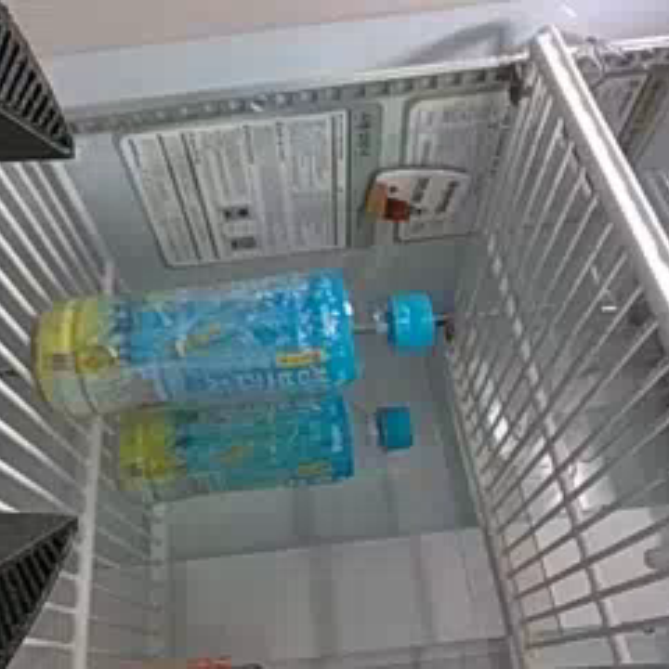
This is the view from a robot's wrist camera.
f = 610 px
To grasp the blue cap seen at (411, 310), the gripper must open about 2.4 centimeters.
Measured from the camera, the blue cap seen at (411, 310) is 32.0 centimeters away.
